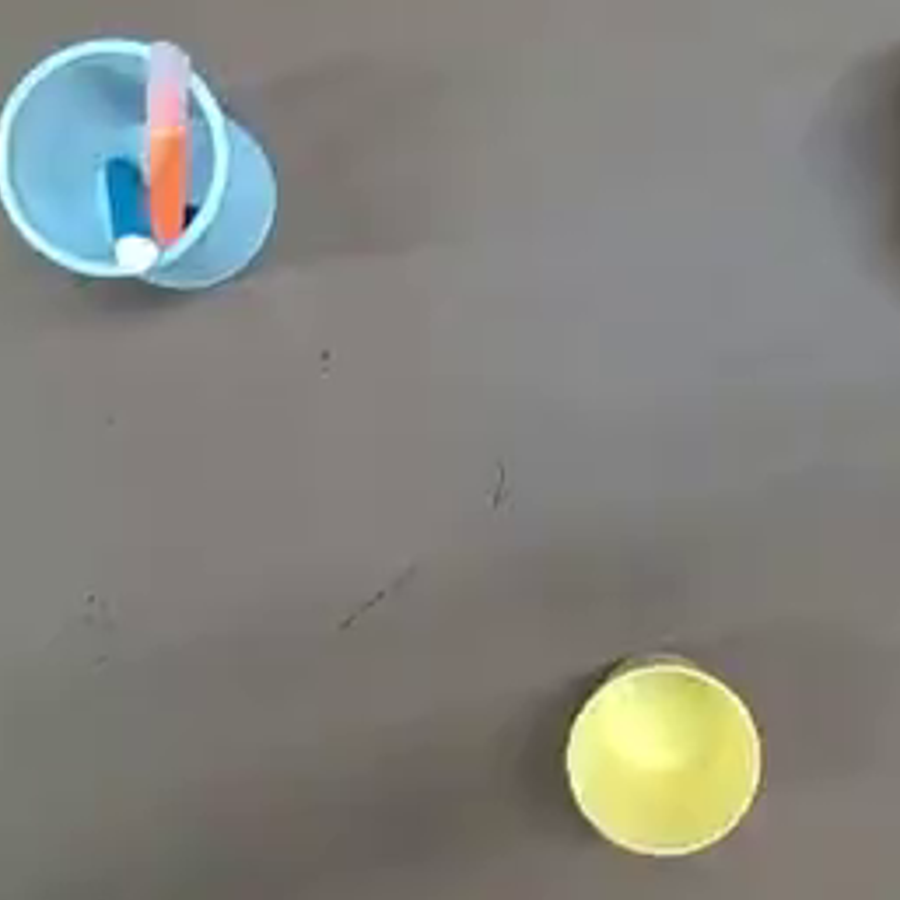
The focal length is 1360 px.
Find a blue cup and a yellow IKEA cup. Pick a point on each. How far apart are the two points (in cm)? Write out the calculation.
Blue cup: pixel (75, 117), depth ≈ 53.9 cm
Yellow IKEA cup: pixel (663, 747), depth ≈ 57.9 cm
Difference in the image plane ≈ 35.2 cm
Depth difference = 57.9 − 53.9 = 4.0 cm
Distance = √(difference in the image plane² + depth difference²) = √(35.2² + 4.0²) = 35.4 cm
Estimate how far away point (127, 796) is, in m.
0.62
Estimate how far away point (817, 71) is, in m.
0.60
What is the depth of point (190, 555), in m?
0.62
